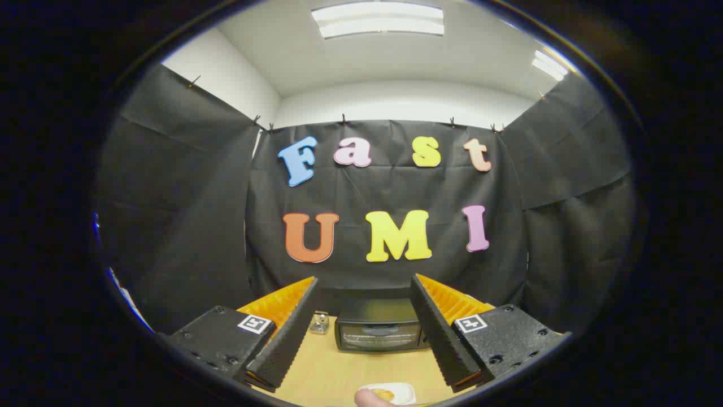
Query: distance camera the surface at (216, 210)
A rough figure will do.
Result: 68 cm
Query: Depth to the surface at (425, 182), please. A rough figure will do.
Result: 103 cm
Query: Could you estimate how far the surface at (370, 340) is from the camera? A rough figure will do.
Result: 43 cm
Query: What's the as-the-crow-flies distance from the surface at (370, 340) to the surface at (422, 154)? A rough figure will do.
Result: 114 cm
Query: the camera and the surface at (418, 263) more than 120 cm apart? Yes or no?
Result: no
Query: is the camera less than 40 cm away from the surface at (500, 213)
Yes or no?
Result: no
